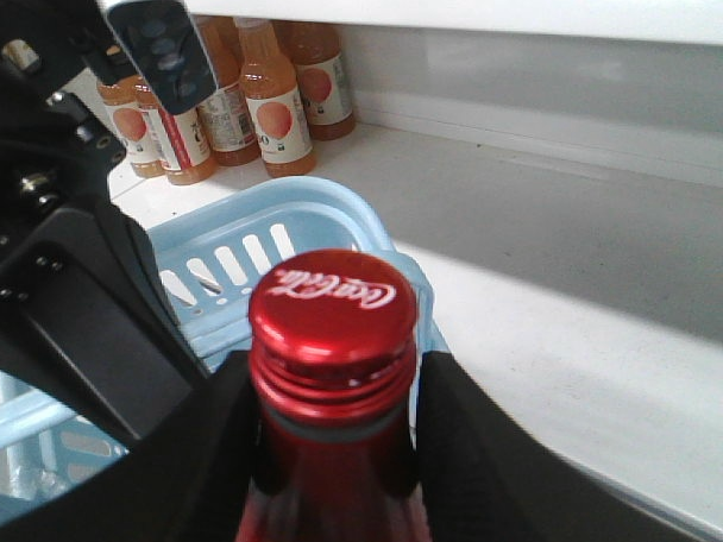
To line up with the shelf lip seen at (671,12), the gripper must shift right.
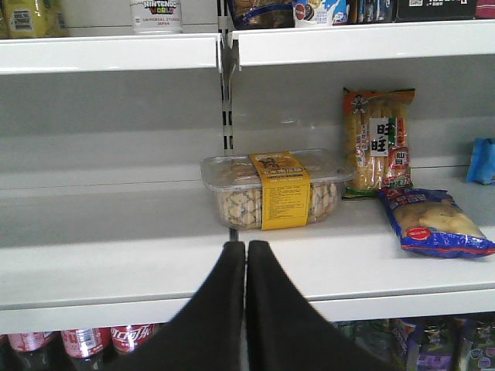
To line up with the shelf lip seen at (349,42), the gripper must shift right.
